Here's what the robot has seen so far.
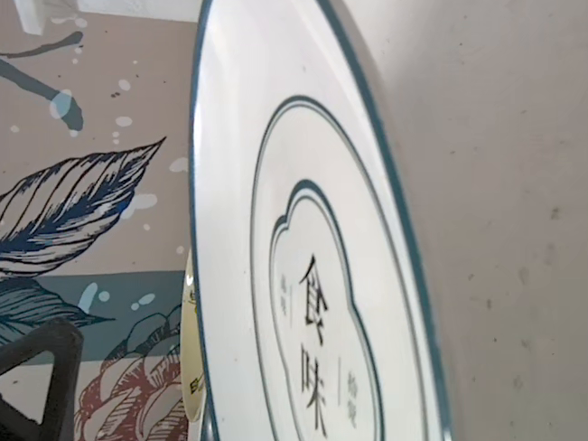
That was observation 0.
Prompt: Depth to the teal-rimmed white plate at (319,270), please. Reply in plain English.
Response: Approximately 15.0 cm.

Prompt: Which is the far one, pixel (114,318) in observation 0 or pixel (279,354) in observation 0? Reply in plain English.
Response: That would be pixel (114,318) in observation 0.

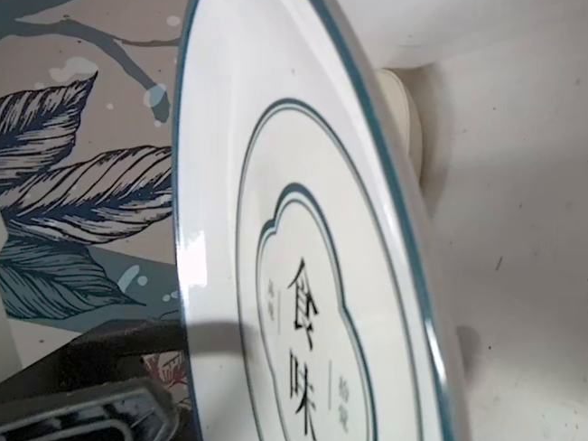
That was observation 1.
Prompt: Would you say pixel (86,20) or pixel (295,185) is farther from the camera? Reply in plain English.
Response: I'd go with pixel (86,20).

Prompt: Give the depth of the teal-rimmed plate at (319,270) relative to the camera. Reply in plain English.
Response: I'd estimate 14.9 cm.

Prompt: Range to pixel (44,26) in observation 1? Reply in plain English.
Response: It's about 73.1 cm away.

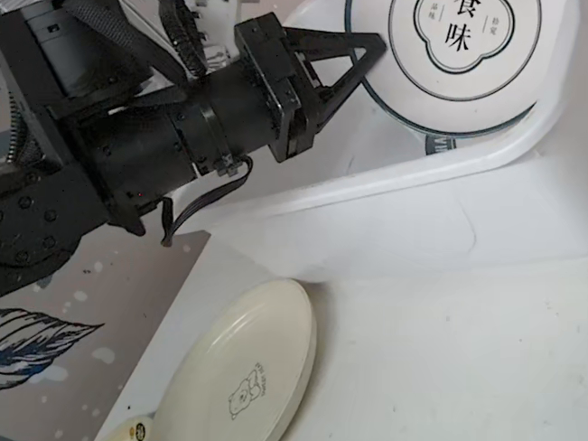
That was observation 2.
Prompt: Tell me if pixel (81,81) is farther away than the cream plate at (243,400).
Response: no

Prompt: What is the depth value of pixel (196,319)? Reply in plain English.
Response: Estimated at 79.9 cm.

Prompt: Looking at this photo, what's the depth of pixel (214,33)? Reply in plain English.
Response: Looks like 43.7 cm.

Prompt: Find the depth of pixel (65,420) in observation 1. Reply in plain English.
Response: 20.4 cm.

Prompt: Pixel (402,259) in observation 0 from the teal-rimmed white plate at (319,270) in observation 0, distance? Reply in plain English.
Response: About 6.6 cm apart.

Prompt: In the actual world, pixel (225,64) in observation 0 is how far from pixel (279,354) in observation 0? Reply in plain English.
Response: Just about 8.1 cm.

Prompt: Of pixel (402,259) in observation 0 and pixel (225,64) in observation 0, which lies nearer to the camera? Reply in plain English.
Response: Pixel (402,259) in observation 0 is closer.

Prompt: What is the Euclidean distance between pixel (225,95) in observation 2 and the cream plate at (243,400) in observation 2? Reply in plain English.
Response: Just about 31.0 cm.

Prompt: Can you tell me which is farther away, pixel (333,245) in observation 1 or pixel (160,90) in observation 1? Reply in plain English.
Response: pixel (160,90) in observation 1

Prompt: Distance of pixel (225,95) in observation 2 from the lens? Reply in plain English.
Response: The camera is 41.3 cm from pixel (225,95) in observation 2.

